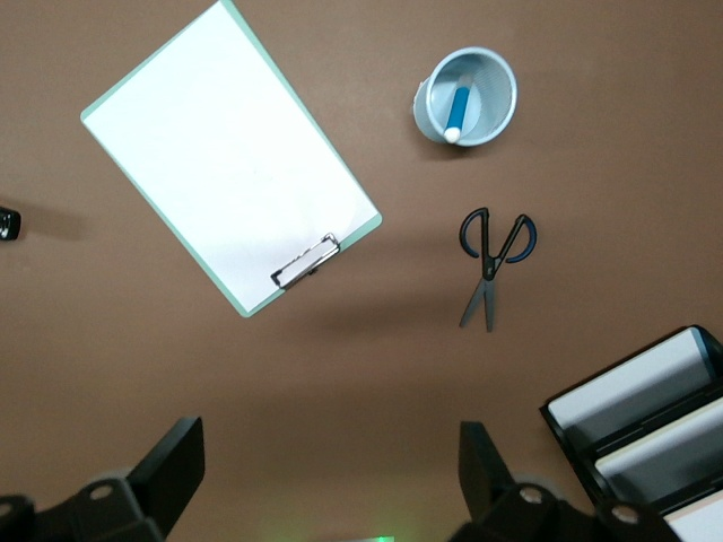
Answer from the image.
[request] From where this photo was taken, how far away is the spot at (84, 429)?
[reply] about 0.60 meters
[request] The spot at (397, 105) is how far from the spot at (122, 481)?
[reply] about 0.49 meters
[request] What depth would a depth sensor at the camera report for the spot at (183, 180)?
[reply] about 0.53 meters
